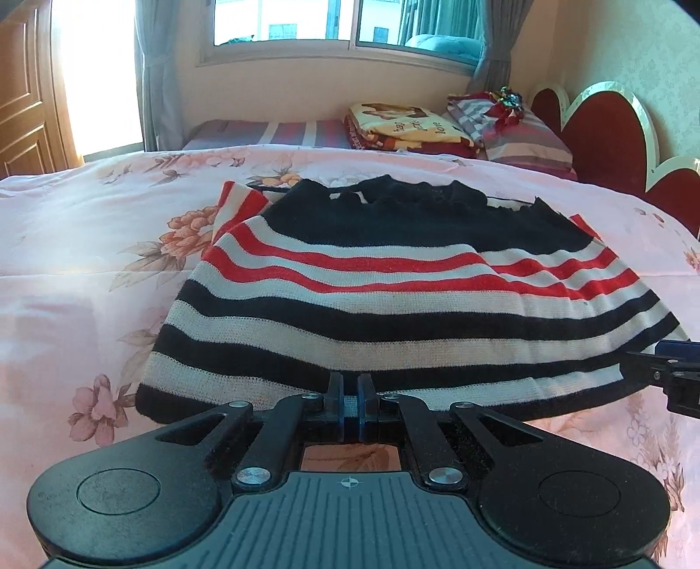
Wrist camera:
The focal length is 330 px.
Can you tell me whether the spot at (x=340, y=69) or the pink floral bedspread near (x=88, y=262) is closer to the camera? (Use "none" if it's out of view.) The pink floral bedspread near (x=88, y=262)
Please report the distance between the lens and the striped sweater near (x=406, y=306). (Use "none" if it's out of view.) 0.201 m
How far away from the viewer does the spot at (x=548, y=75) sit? 1.387 m
